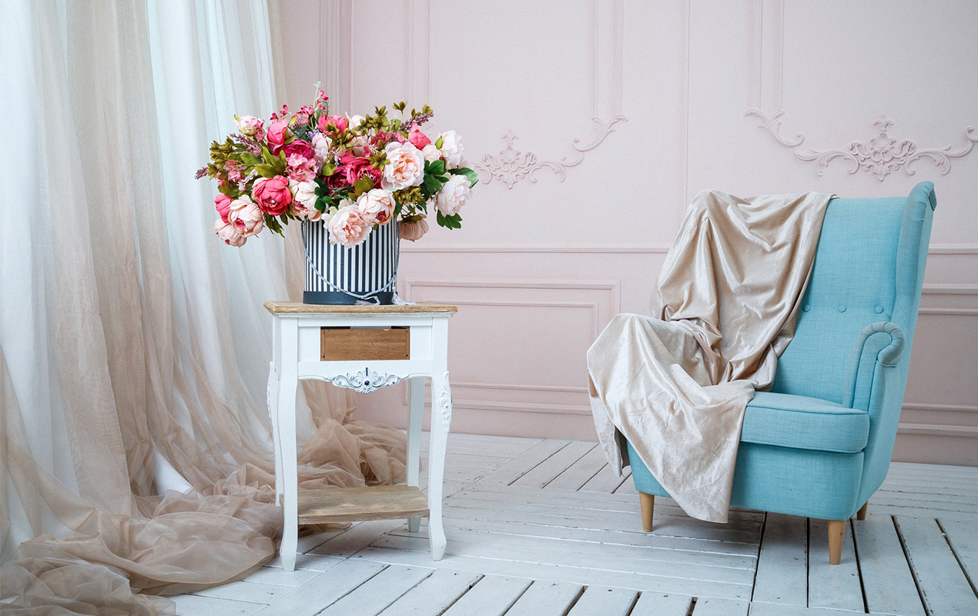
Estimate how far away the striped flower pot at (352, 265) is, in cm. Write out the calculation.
Opposite edges: (306, 263), (397, 262)
Actual span ≈ 21.8 cm
Span in pixels = √((397 - 306)² + (263 - 262)²) = 91 px
Focal length ≈ 760 px
Distance = focal length · actual span / span in pixels = 760 · 21.8 / 91 = 182.1 cm
